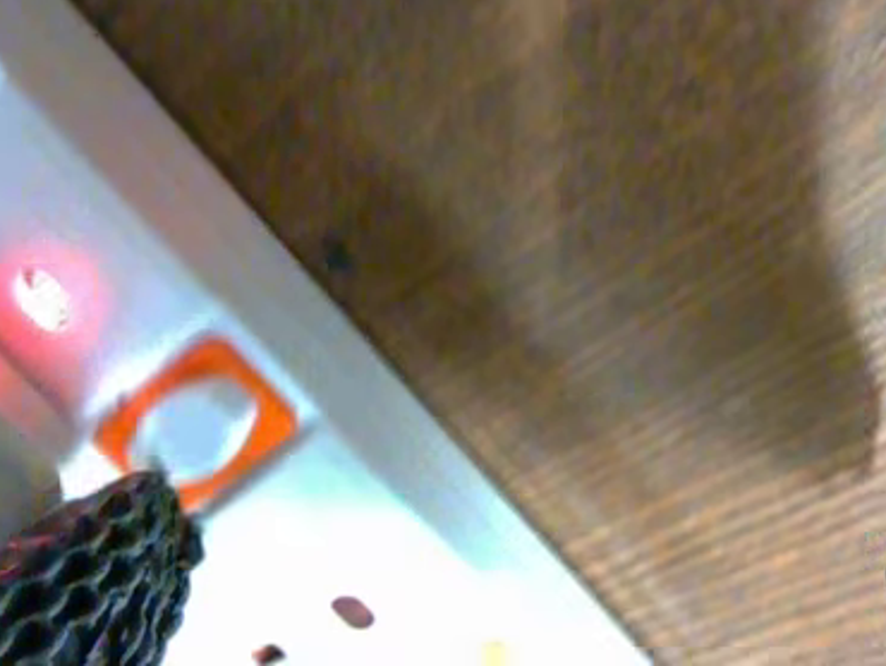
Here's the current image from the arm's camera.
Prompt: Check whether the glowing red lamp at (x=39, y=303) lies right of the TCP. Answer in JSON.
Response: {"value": false}

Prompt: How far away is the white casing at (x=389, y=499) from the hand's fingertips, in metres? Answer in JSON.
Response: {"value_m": 0.021}

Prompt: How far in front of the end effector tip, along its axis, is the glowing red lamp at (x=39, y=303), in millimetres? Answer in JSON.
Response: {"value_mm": 6}

